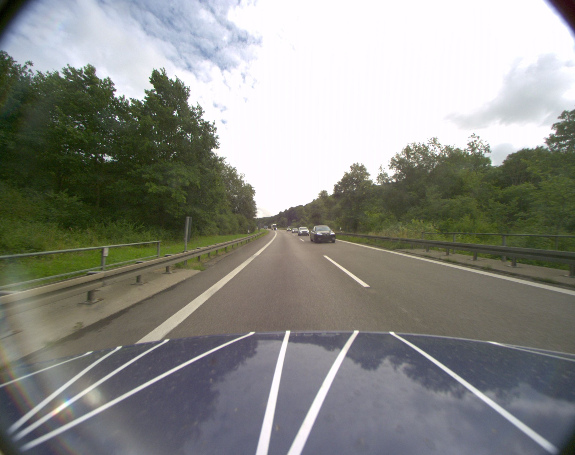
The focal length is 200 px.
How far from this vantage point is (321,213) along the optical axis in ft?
193

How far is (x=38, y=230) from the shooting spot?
11145mm

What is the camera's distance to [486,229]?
15.9 meters

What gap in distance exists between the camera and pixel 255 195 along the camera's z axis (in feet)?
254

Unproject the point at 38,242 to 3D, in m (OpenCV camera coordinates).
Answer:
(-10.18, 0.53, 8.21)

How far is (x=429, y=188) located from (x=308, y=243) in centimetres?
2249

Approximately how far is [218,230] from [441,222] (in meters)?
28.7

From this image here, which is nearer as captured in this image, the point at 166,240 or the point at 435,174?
the point at 166,240

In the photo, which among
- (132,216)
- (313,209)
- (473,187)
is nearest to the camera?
(132,216)

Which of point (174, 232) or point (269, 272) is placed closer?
point (269, 272)

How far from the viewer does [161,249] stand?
14427 millimetres

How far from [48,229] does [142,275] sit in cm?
1294

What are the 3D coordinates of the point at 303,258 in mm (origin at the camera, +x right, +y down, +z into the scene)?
(823, 1602, 11517)

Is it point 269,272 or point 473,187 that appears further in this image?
point 473,187

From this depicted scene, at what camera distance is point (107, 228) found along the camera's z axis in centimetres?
1635

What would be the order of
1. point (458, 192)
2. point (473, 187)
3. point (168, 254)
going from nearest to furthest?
point (168, 254), point (473, 187), point (458, 192)

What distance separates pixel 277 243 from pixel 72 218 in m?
16.5

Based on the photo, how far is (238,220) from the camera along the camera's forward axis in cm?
4549

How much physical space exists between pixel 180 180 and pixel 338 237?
18.5 m

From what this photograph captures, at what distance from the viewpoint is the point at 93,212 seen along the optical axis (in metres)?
16.9

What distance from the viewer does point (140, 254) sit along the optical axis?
11.3m

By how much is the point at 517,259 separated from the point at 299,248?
12.0 m

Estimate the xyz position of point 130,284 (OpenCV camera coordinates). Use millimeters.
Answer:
(-3768, 1312, 4816)
